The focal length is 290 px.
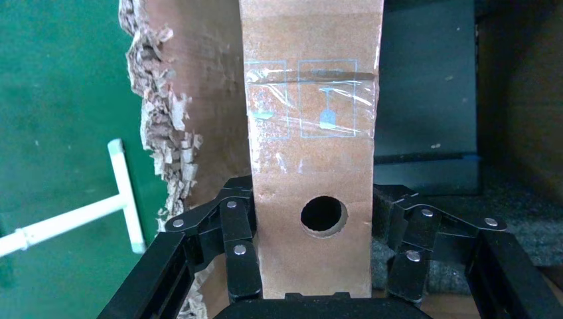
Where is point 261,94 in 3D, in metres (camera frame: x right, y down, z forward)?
(-0.008, -0.028, 0.119)

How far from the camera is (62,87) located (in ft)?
1.33

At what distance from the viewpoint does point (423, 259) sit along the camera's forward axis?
9.0cm

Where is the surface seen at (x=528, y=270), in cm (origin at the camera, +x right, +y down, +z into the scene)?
(7.4, 3.2, 8.6)

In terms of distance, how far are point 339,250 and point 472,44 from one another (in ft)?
1.08

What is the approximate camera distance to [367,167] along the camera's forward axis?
12.5 cm

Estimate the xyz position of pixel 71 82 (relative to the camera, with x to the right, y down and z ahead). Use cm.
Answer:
(-29.6, -11.3, 40.2)

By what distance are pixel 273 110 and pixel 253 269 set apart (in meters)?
0.06

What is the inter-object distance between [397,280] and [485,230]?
0.05 metres

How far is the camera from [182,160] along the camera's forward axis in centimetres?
21.3

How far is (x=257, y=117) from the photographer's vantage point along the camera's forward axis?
12.2cm

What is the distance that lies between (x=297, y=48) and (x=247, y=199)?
6.7 cm

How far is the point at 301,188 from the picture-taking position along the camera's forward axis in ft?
0.42

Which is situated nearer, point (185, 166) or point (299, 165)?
point (299, 165)

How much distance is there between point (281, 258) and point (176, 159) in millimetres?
116

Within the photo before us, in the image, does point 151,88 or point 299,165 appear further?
point 151,88

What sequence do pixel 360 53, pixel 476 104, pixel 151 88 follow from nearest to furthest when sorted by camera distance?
pixel 360 53 → pixel 151 88 → pixel 476 104

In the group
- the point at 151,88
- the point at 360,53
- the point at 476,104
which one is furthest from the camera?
the point at 476,104

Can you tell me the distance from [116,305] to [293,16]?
0.11m

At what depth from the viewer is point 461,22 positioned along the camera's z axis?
327mm

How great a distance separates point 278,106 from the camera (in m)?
0.12

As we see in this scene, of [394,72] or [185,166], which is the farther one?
[394,72]

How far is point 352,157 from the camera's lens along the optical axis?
12.4 centimetres
